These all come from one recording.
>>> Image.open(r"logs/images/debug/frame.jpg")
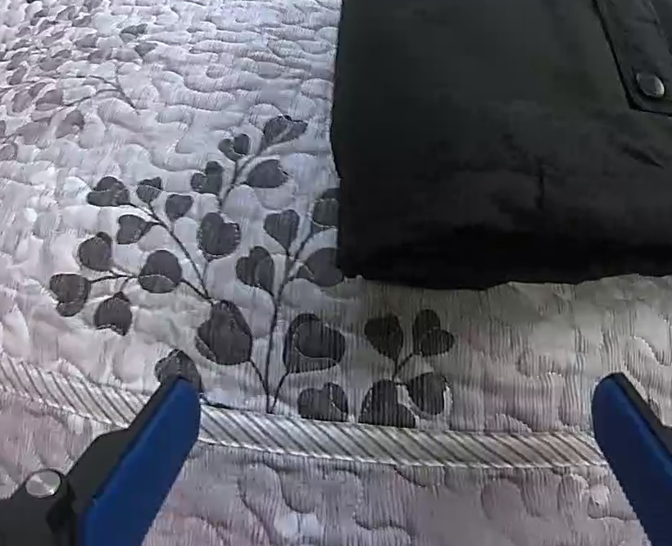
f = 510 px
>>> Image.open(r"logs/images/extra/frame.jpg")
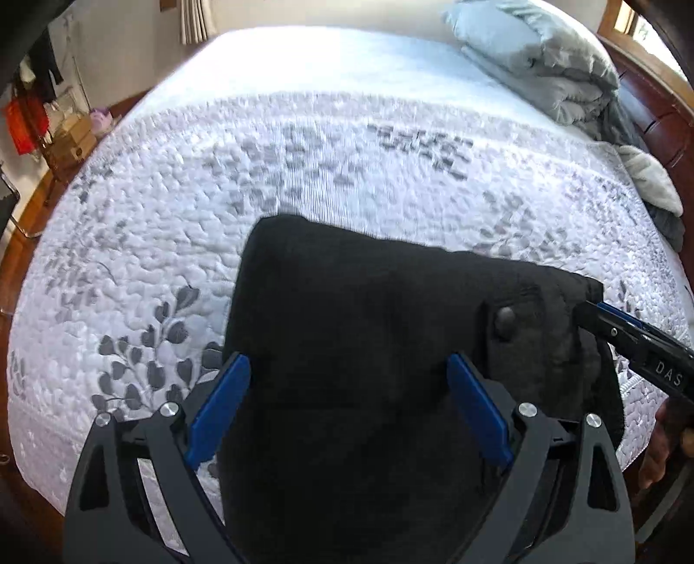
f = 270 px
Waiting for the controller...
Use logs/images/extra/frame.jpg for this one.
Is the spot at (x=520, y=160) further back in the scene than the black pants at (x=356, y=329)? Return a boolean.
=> true
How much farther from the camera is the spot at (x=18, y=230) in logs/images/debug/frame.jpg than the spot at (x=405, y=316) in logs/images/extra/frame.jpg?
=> 11.8 cm
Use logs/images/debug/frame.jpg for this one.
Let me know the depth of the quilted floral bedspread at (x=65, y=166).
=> 26.5 cm
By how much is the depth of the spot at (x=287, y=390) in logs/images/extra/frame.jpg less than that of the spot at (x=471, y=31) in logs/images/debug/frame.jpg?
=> 8.5 cm
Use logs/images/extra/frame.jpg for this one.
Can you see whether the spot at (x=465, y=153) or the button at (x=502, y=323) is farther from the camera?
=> the spot at (x=465, y=153)
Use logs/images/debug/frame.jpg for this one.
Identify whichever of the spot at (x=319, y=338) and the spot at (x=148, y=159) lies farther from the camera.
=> the spot at (x=148, y=159)
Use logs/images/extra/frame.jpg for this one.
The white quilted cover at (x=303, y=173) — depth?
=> 29.2 cm
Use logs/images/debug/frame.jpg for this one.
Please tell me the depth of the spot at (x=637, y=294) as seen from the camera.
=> 21.9 cm
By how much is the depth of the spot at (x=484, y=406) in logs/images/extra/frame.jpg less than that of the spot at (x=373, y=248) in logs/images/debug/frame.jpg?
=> 10.2 cm
